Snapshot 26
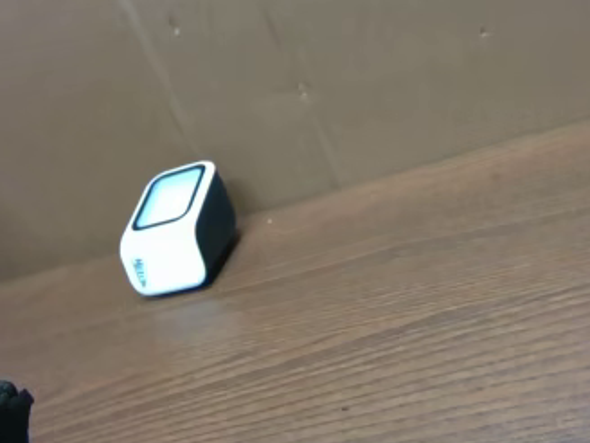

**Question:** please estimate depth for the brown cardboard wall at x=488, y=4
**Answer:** Measured from the camera, the brown cardboard wall at x=488, y=4 is 53.0 cm away.

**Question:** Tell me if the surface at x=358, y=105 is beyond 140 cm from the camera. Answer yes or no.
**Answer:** no

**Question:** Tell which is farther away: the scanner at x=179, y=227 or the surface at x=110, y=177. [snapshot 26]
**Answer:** Comparing how far the scanner at x=179, y=227 and the surface at x=110, y=177 are from the camera, the farther is the surface at x=110, y=177.

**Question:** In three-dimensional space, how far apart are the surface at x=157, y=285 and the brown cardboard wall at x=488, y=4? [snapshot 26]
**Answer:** The real-world distance between the surface at x=157, y=285 and the brown cardboard wall at x=488, y=4 is approximately 41.8 cm.

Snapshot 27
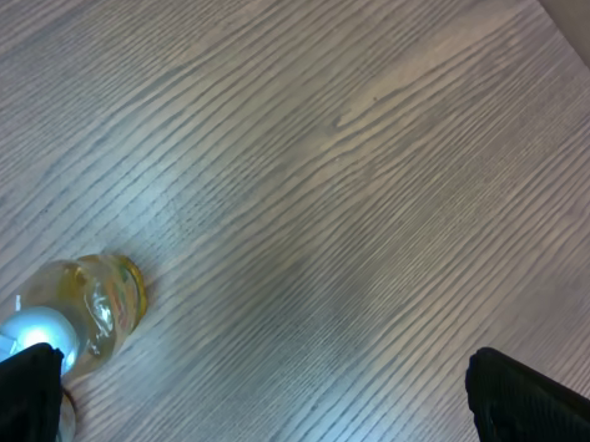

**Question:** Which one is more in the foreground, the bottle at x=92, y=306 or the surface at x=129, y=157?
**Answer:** Comparing how far the bottle at x=92, y=306 and the surface at x=129, y=157 are from the camera, the nearer is the bottle at x=92, y=306.

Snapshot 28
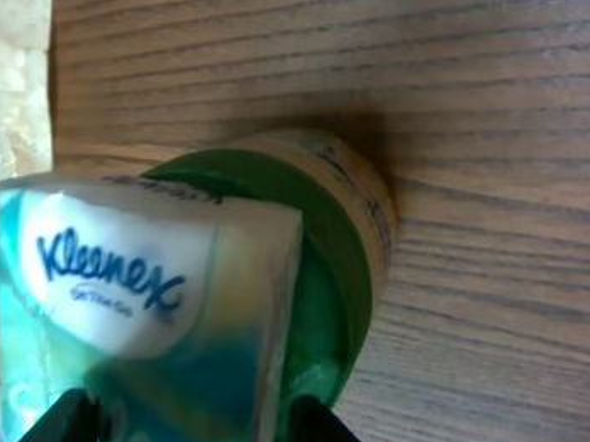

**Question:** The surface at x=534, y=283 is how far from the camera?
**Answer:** Along the camera's viewing axis, the surface at x=534, y=283 is 17.9 cm out.

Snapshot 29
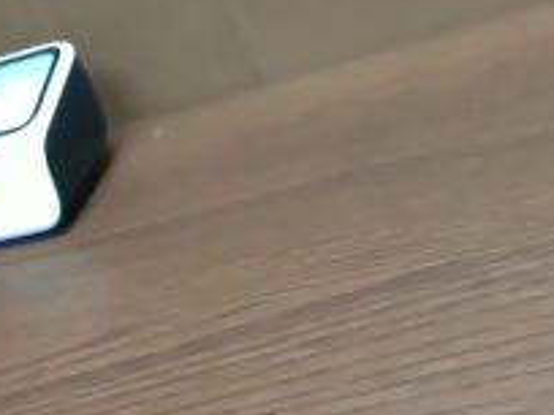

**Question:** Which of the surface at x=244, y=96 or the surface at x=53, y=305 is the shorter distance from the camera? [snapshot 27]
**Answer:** Comparing the surface at x=244, y=96 with the surface at x=53, y=305, the nearer to the camera is the surface at x=53, y=305.

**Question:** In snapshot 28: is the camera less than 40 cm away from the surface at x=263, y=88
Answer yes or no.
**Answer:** yes

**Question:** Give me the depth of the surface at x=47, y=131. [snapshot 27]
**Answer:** The surface at x=47, y=131 lies at roughly 30.2 cm from the camera.

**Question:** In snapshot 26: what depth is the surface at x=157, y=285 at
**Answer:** The surface at x=157, y=285 has a depth from the camera of 58.7 cm.

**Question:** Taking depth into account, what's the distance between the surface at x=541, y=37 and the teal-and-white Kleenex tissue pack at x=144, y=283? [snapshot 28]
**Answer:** Between the surface at x=541, y=37 and the teal-and-white Kleenex tissue pack at x=144, y=283, the distance is 13.4 cm.

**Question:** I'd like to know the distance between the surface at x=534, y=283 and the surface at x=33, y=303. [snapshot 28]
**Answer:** The segment joining the surface at x=534, y=283 and the surface at x=33, y=303 has a length of 14.7 cm.

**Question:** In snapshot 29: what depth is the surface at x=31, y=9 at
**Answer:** The camera is separated from the surface at x=31, y=9 by 65.2 cm.

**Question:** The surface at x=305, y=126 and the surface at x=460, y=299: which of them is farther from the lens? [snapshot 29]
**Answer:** Ranking the surface at x=305, y=126 and the surface at x=460, y=299 by depth, the farther comes out as the surface at x=305, y=126.

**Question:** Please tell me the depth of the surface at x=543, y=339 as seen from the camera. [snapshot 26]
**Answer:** Measured from the camera, the surface at x=543, y=339 is 34.1 cm away.

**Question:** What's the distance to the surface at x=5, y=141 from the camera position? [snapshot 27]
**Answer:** The estimated depth of the surface at x=5, y=141 from the camera is 29.4 cm.

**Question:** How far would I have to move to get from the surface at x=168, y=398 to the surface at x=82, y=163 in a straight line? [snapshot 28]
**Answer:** Measured point to point, the surface at x=168, y=398 and the surface at x=82, y=163 are 14.9 cm apart.

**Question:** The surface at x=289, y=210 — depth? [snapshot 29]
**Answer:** Along the camera's viewing axis, the surface at x=289, y=210 is 49.6 cm out.

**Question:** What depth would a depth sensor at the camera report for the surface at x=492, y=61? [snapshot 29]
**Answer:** Measured from the camera, the surface at x=492, y=61 is 55.5 cm away.

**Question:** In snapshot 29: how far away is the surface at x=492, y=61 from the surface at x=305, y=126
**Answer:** The real-world distance between the surface at x=305, y=126 and the surface at x=492, y=61 is approximately 12.7 cm.

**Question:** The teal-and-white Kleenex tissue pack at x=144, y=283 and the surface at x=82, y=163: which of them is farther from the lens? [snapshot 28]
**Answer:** As for the teal-and-white Kleenex tissue pack at x=144, y=283 and the surface at x=82, y=163, the farther away is the surface at x=82, y=163.

